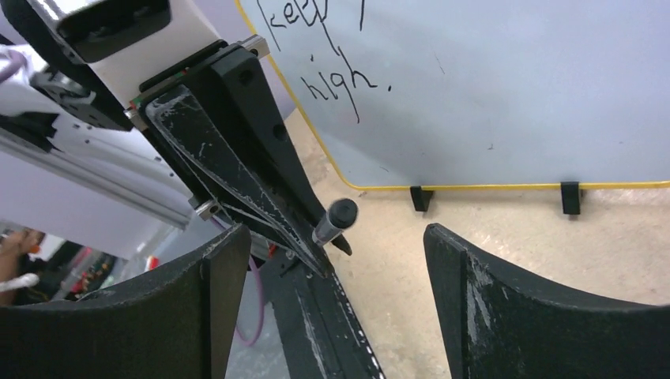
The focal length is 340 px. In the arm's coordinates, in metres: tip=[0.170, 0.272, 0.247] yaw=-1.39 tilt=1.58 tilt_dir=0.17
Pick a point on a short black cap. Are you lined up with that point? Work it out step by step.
Short black cap: at (345, 211)
Going straight down, the gripper lands at: (512, 375)
Gap right in the picture ≈ 0.024 m, after correcting for the viewing angle (in raw pixels, the point is left of the landing spot)
Gap up in the picture ≈ -0.004 m
Picture right, in the arm's axes = (cos(yaw), sin(yaw)) = (cos(-1.39), sin(-1.39)) = (0.180, -0.984)
Picture up, in the arm's axes = (-sin(yaw), cos(yaw)) = (0.984, 0.180)
Move = gap right × picture right + gap up × picture up = 0.024 × (0.180, -0.984) + (-0.004) × (0.984, 0.180) = (0.000, -0.024) m
New position = tip + move = (0.170, 0.272) + (0.000, -0.024) = (0.170, 0.248) m
Distance to move = √(0.000² + (-0.024)²) = 0.024 m
Lined up (within 0.02 m)? 0.024 ≥ 0.02, so no
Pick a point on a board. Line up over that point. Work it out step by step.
Board: at (478, 92)
Going straight down, the gripper lands at: (512, 375)
Gap right in the picture ≈ 0.077 m, after correcting for the viewing angle (in raw pixels, the point is left of the landing spot)
Gap up in the picture ≈ 0.172 m
Picture right, in the arm's axes = (cos(yaw), sin(yaw)) = (cos(-1.39), sin(-1.39)) = (0.180, -0.984)
Picture up, in the arm's axes = (-sin(yaw), cos(yaw)) = (0.984, 0.180)
Move = gap right × picture right + gap up × picture up = 0.077 × (0.180, -0.984) + 0.172 × (0.984, 0.180) = (0.183, -0.045) m
New position = tip + move = (0.170, 0.272) + (0.183, -0.045) = (0.353, 0.227) m
Distance to move = √(0.183² + (-0.045)²) = 0.188 m
Lined up to begin with (within 0.02 m)? 0.188 ≥ 0.02, so no
